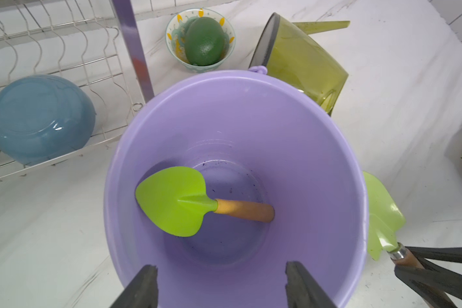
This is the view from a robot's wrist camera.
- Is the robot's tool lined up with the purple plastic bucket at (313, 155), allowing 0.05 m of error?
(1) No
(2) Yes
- 1
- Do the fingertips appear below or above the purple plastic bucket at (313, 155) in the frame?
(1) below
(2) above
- 1
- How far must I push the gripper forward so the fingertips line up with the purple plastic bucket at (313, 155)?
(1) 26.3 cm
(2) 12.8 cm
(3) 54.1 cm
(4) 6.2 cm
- 2
